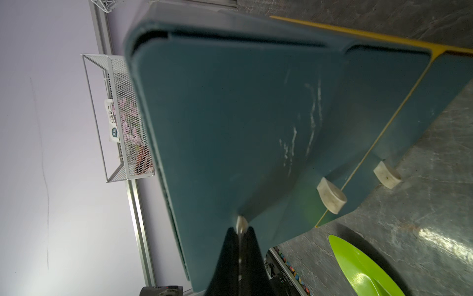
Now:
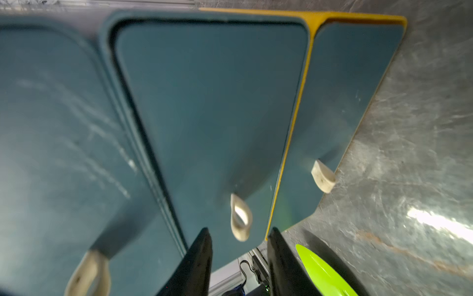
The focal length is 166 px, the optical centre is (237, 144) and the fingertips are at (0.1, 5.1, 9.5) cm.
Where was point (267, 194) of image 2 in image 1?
[341, 183]
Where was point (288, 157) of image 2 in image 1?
[368, 155]
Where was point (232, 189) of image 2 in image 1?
[325, 174]
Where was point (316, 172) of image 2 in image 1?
[380, 171]
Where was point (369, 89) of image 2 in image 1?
[443, 105]
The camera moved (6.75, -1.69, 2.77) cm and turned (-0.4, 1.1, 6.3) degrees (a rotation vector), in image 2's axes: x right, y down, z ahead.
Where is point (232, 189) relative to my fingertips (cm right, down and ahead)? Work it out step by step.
Match in image 1: (325, 174)
Lens distortion: small
Without the rotation = (325, 174) rotated by (0.4, -1.1, -6.3) degrees = (324, 163)
Disparity in x = 324 - 232 = 92 px
Pixels from centre = 324 - 237 = 87 px
Depth = (focal length · move right - pixels from centre · move ahead) / disparity = (166 · 6.75 - 87 · 2.77) / 92 = (1120.5 - 240.99) / 92 = 879.51 / 92 = 9.6 cm
Right of the camera ≈ -0.3 cm
Down from the camera ≈ 2.4 cm
Offset = (right, down, depth) - fingertips = (-0.3, 2.4, 9.6) - (0.1, 5.1, 9.5) = (-0.4, -2.7, 0.1) cm
Between the fingers? no
